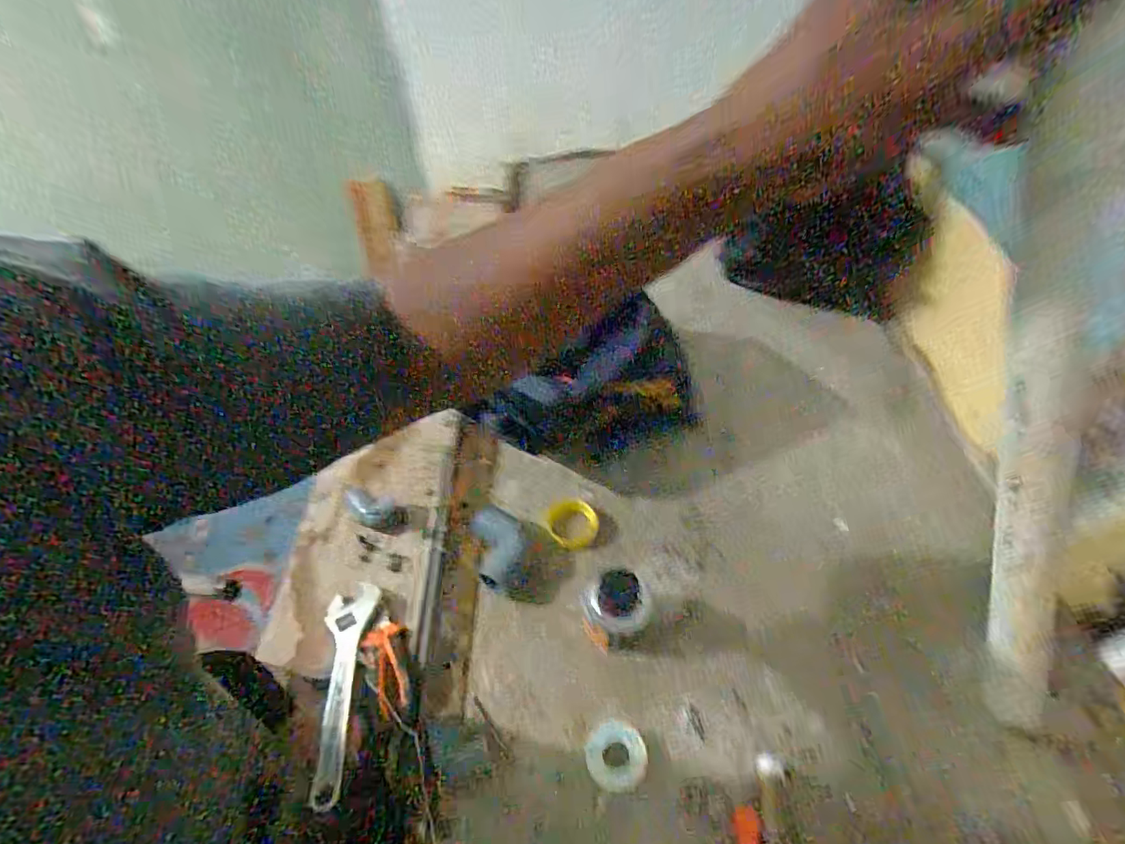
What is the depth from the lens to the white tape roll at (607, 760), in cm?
49.0
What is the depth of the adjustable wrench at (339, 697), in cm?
56.0
